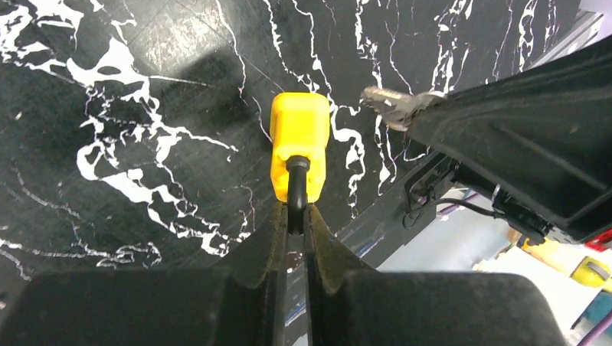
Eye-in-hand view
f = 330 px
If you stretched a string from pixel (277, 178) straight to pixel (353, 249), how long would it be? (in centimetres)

25.1 centimetres.

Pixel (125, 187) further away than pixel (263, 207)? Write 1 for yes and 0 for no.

0

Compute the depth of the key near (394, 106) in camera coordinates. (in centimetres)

16.5 centimetres.

